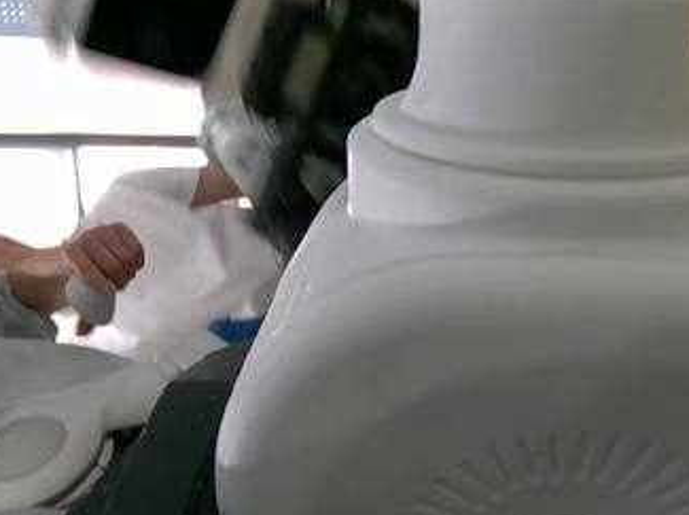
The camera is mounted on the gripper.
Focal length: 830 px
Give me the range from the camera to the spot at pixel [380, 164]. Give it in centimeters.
6.8 cm
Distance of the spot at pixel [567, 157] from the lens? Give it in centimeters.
6.0 cm
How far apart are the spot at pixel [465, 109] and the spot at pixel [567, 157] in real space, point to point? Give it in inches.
0.4 in
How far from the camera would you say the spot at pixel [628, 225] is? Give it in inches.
2.3 in
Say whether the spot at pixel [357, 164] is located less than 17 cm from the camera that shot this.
Yes
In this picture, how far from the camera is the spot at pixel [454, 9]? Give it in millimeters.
64 mm
